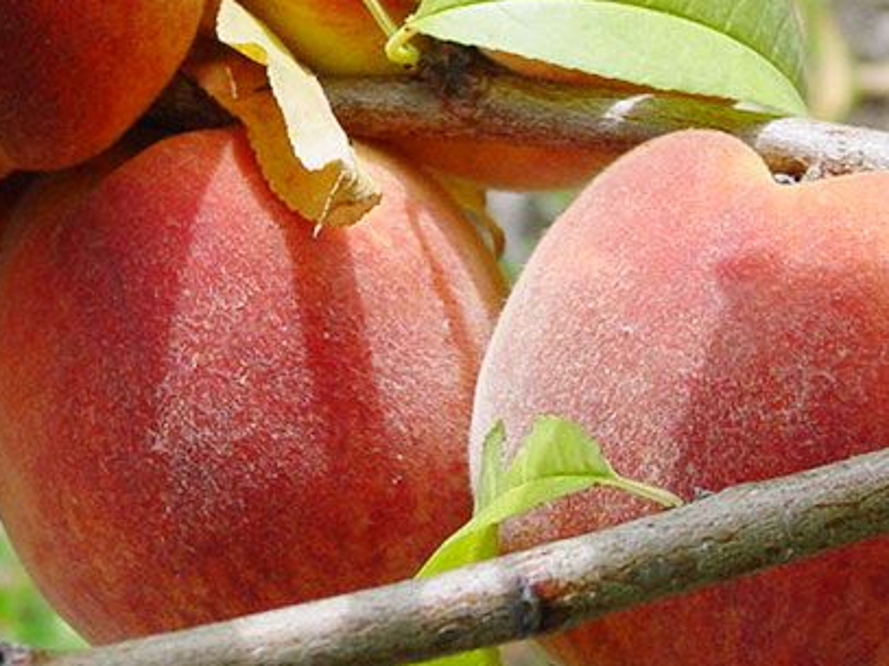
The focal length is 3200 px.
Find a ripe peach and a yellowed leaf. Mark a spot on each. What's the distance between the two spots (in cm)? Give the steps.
Ripe peach: pixel (761, 394), depth ~ 34.2 cm
Yellowed leaf: pixel (287, 121), depth ~ 36.6 cm
Gap in the image plane ~ 5.8 cm
Depth gap = 36.6 - 34.2 = 2.4 cm
Total distance = sqrt(gap in the image plane**2 + depth gap**2) = sqrt(5.8**2 + 2.4**2) = 6.3 cm
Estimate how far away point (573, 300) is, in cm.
35.3
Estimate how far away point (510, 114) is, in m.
0.387
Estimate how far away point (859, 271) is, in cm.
34.7
